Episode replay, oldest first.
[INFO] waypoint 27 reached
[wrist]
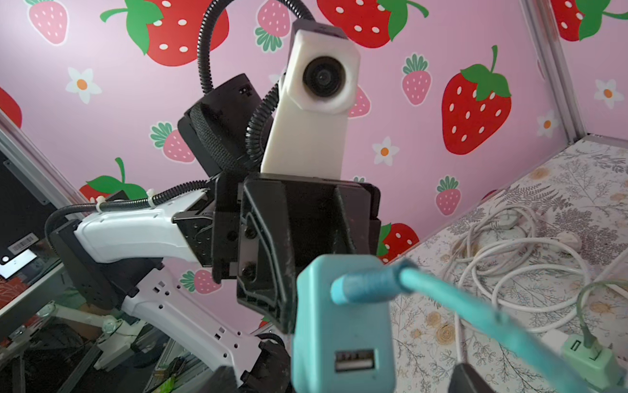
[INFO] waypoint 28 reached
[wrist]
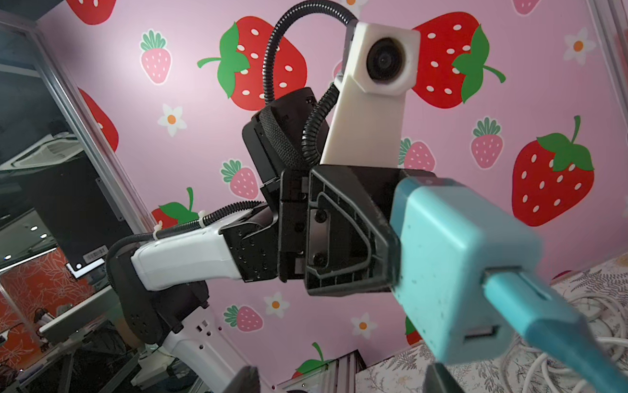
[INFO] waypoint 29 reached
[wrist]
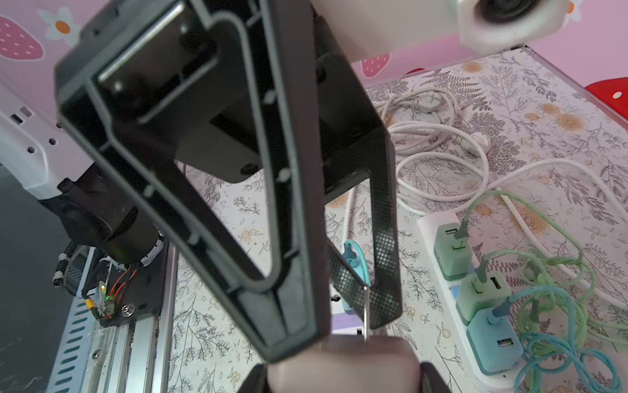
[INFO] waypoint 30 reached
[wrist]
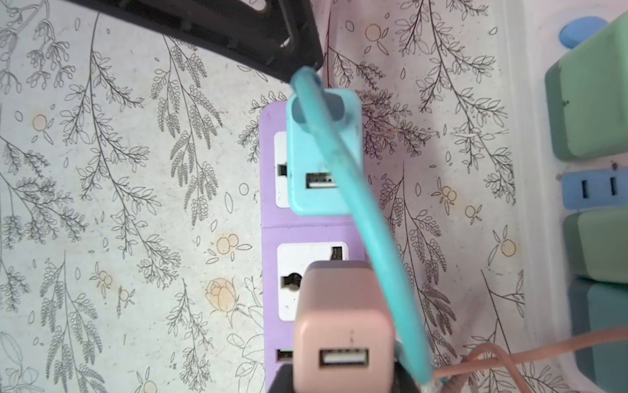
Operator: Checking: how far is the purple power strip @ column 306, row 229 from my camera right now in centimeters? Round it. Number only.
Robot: 15
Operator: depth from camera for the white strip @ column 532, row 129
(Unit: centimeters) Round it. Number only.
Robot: 14
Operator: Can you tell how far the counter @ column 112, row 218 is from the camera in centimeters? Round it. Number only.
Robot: 20
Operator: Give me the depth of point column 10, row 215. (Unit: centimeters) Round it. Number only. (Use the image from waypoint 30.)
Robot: 21
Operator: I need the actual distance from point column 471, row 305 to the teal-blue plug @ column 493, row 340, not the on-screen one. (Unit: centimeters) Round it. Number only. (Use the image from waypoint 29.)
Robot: 3
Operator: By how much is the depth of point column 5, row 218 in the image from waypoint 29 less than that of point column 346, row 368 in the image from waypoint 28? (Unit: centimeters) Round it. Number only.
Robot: 16
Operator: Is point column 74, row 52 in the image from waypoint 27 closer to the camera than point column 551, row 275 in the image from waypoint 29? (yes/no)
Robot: No
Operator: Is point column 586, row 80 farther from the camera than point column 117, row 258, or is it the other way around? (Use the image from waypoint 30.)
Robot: point column 117, row 258
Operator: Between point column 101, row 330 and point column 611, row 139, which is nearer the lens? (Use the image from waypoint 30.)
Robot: point column 611, row 139
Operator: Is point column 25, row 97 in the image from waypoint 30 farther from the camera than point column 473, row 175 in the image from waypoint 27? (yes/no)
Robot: No
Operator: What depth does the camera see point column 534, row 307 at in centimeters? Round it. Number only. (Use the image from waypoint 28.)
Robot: 6
